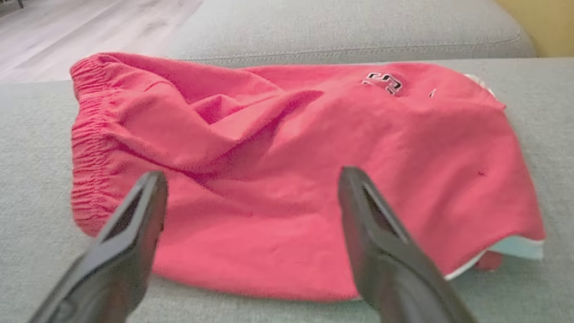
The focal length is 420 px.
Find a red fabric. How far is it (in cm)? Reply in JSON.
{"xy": [251, 133], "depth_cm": 22.9}
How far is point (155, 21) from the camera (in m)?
2.172
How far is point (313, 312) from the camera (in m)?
0.186
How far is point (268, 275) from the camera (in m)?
0.195
